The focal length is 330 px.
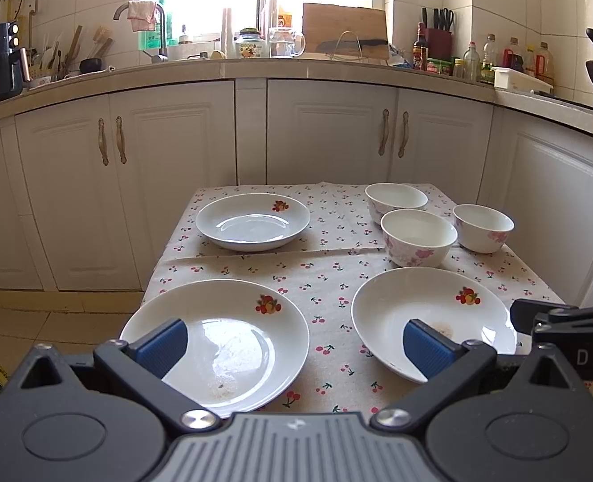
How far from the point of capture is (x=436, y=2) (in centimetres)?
113.3

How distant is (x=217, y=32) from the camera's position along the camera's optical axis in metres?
1.153

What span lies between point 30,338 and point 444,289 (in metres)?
1.356

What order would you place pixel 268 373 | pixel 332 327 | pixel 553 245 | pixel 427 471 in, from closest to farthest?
pixel 427 471 → pixel 268 373 → pixel 332 327 → pixel 553 245

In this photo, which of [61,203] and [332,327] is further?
[61,203]

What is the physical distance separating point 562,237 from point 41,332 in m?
1.766

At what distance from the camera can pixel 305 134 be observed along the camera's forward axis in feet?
2.975

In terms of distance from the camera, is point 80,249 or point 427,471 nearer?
point 427,471

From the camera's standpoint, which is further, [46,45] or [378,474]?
[46,45]

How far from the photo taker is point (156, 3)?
2.974ft

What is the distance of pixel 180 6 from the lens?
1.109 meters

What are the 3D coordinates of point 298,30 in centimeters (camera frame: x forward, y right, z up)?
(115.8, 0.8, 85.9)

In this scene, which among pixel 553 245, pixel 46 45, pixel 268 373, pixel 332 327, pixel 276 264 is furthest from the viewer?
pixel 46 45

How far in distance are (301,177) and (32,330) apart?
1176 mm

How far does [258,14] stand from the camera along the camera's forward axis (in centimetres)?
118.2

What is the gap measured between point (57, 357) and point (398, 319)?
0.331 meters

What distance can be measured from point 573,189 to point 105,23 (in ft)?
5.761

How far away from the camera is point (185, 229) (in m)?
0.541

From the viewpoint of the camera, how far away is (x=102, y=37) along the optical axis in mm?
1019

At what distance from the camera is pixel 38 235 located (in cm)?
91.7

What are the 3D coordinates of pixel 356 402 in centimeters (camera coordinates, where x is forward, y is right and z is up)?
(25.8, 5.1, -13.8)

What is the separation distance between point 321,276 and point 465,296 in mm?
185

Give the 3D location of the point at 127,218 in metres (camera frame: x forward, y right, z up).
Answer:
(0.949, -0.531, 0.073)
